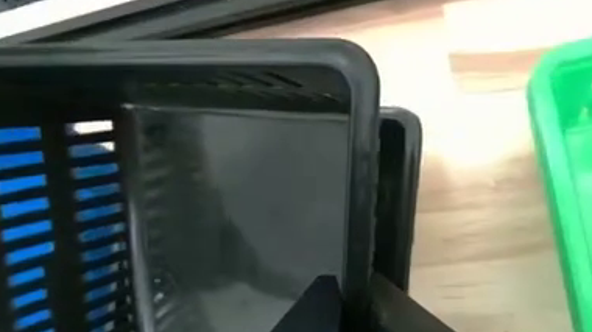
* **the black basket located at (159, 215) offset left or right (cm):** left: 5.5
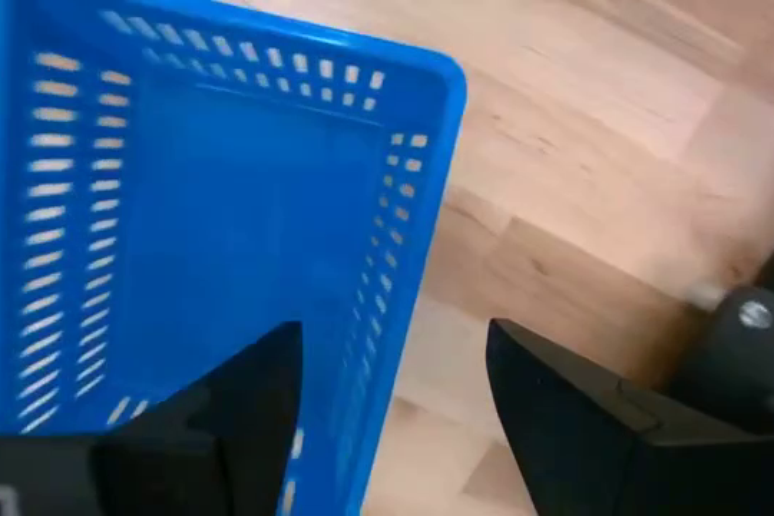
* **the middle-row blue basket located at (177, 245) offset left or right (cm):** left: 7.8
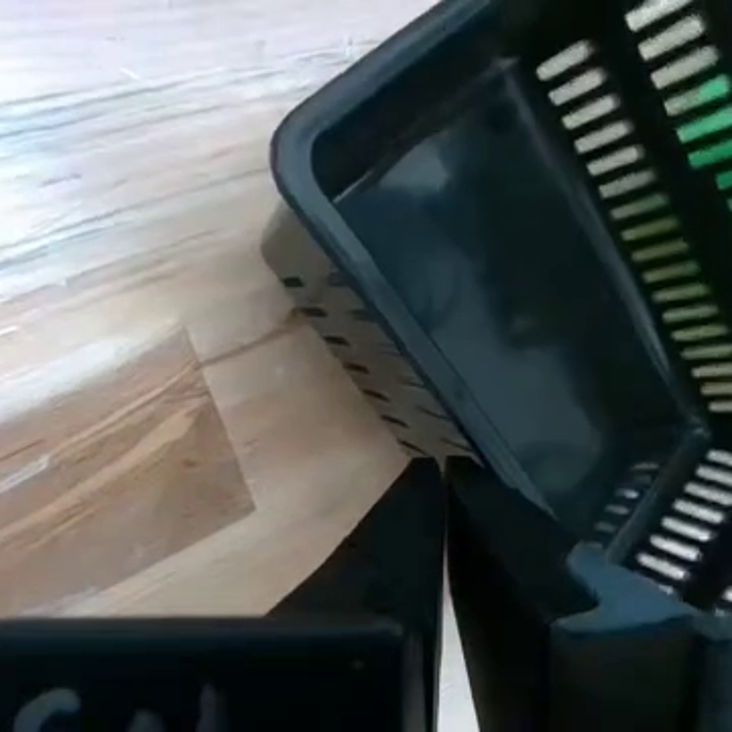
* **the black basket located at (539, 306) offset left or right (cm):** right: 2.9
